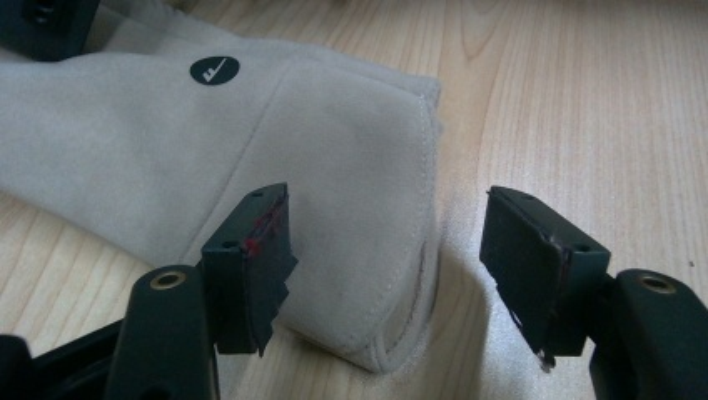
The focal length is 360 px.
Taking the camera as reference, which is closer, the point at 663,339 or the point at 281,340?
the point at 663,339

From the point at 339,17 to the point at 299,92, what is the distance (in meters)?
0.076

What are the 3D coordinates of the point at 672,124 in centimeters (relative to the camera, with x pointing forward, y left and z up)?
(13.6, -12.0, 2.9)

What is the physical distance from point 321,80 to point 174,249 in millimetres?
64

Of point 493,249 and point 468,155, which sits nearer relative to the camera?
point 493,249

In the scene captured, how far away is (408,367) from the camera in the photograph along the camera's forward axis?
3.88 inches

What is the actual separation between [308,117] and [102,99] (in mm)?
59

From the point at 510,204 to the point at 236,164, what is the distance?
0.072m

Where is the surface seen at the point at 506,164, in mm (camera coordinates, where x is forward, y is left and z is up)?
(128, -54, 13)

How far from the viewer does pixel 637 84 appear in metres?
0.145

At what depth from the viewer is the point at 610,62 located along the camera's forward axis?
150mm

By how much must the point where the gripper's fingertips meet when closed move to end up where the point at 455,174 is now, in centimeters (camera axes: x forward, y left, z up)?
(1.3, -2.5, 1.7)

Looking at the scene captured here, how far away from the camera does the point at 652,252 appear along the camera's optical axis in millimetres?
113

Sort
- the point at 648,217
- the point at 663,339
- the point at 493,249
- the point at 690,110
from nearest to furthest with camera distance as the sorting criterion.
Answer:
the point at 663,339, the point at 493,249, the point at 648,217, the point at 690,110

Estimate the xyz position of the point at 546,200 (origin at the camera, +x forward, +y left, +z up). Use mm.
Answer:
(121, -65, 0)

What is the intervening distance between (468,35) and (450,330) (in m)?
0.124

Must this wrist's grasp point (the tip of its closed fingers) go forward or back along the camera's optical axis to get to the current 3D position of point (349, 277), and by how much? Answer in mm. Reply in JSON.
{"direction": "back", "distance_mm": 25}

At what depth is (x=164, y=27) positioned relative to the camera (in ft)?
0.492

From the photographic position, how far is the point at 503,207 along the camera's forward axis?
83 mm

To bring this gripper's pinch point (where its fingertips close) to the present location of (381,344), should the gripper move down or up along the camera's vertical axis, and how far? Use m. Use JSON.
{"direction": "down", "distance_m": 0.029}

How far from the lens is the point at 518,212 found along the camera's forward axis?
78mm

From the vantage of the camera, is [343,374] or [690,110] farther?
[690,110]

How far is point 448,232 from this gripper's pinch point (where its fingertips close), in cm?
2.1

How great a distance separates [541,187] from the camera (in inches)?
4.87

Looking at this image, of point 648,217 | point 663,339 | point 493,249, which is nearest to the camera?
point 663,339

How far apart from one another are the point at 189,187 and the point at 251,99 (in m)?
0.031

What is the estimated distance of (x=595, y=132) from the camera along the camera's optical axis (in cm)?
13.4
